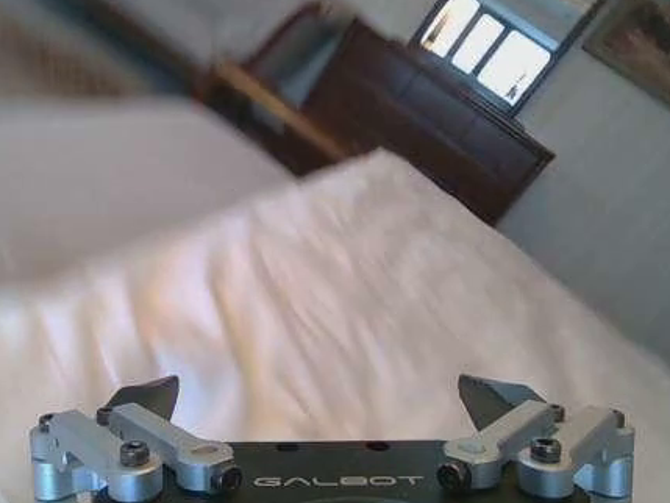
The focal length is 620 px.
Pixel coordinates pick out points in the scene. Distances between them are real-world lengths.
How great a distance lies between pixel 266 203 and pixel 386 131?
7.532 feet

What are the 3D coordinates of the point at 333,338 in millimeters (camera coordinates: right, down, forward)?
(-2, 77, 551)

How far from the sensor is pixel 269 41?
9.181 feet

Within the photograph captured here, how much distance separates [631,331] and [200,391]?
3.591 m

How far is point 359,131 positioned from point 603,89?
1.289 meters

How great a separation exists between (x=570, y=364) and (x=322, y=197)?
46.7 cm

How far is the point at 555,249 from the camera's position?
3499 mm

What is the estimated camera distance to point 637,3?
10.304ft

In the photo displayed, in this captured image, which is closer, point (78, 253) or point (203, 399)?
point (203, 399)

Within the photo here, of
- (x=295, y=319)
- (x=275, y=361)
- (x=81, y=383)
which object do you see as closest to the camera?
(x=81, y=383)

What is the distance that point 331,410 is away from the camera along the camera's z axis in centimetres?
46.9

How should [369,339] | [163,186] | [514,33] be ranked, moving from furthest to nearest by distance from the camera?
[514,33] > [163,186] > [369,339]

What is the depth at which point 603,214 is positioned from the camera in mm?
3411

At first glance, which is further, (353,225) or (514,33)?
(514,33)

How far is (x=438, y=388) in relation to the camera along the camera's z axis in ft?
1.968

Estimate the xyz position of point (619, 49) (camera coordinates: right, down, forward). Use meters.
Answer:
(1.430, -1.022, 3.206)

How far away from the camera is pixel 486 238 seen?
4.634 ft

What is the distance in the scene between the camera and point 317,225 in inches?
32.60

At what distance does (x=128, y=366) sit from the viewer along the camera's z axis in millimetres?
342

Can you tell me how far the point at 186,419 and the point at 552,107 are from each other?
130.94 inches

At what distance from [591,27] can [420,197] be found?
2.341 m

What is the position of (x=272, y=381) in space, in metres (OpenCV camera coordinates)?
(-0.046, 0.096, 0.451)

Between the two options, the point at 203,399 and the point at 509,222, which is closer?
the point at 203,399
